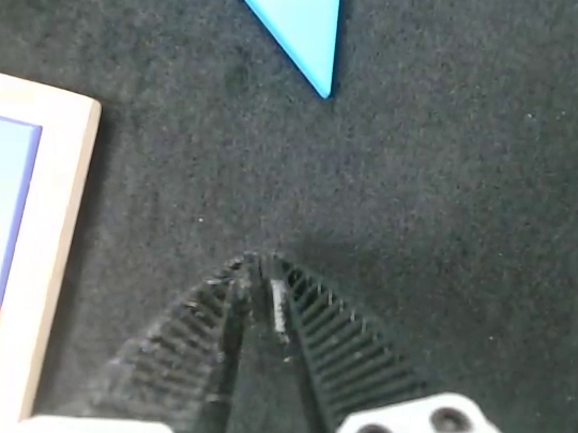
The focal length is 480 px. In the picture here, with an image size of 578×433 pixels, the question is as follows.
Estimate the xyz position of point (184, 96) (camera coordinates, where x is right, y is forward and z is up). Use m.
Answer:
(-0.029, 0.137, 0.034)

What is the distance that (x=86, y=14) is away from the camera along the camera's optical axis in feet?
0.439

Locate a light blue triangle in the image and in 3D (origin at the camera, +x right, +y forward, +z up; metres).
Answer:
(289,12), at (0.000, 0.133, 0.056)

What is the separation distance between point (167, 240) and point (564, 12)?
0.452 feet

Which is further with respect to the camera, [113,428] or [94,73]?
[94,73]

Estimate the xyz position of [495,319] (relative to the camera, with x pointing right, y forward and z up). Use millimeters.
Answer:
(63, 148, -31)

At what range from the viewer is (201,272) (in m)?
0.140

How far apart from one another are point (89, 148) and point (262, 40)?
0.057 meters

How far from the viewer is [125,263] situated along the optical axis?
0.452 feet

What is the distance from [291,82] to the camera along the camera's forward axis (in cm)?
14.0

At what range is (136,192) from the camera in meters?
0.137

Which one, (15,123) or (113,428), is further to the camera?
(15,123)

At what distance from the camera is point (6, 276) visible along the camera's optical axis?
5.20 inches

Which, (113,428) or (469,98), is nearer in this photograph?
(113,428)

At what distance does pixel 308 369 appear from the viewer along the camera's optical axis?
9.4 cm

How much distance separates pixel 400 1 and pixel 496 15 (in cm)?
3.0

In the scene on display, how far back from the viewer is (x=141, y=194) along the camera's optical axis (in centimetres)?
13.7

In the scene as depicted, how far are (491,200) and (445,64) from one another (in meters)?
0.043
